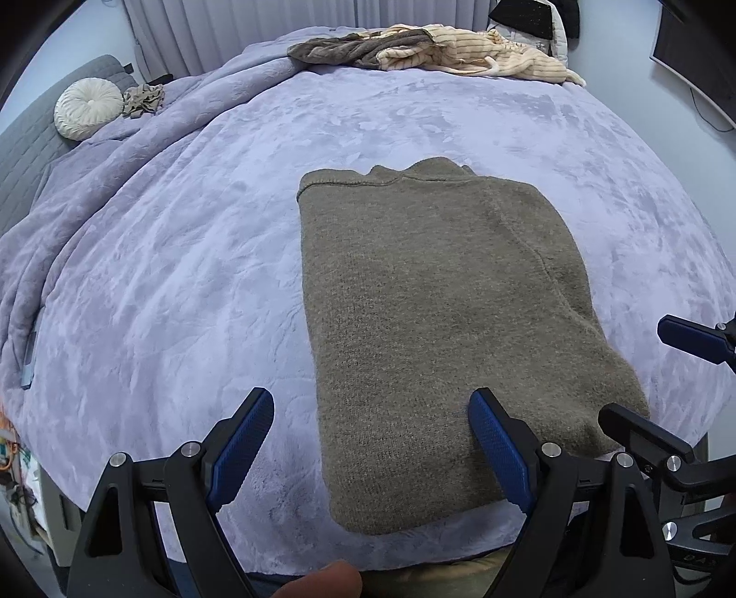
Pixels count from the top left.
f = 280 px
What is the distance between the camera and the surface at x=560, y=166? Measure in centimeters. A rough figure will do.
29
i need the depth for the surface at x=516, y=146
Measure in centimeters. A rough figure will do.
31
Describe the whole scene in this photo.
A brownish-grey knitted item lies on a bed with a pale purple plush cover, with black gripper jaws in the foreground. More fabric items are heaped at the far side of the bed, and a round cream cushion rests near the headboard on the left. Light purple-grey curtains hang in the background.
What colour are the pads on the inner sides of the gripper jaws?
The pads are blue.
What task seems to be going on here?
Folding a knitted garment
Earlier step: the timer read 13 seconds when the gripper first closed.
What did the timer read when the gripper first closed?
The timer read 13 seconds.
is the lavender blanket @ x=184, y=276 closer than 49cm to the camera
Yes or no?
yes
